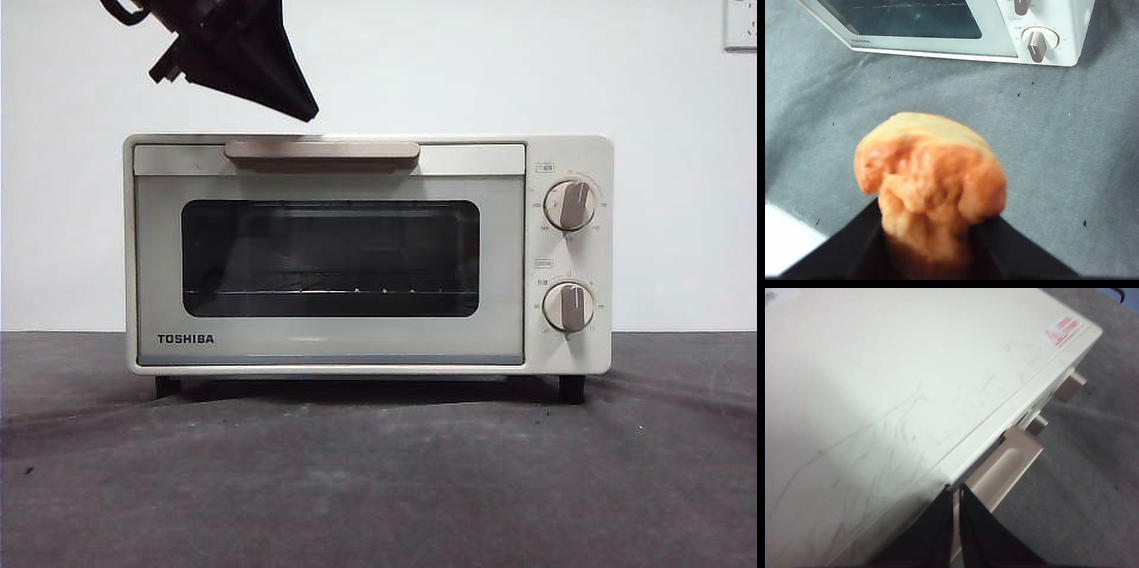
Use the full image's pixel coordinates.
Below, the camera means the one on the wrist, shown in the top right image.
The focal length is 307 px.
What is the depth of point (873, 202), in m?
0.10
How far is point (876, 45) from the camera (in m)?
0.50
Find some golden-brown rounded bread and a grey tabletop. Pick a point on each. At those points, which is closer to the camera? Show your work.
Golden-brown rounded bread: at (930, 177), depth ≈ 7.8 cm
Grey tabletop: at (1084, 154), depth ≈ 32.5 cm
Comparison: 7.8 < 32.5
Answer: golden-brown rounded bread
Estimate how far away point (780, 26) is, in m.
0.74
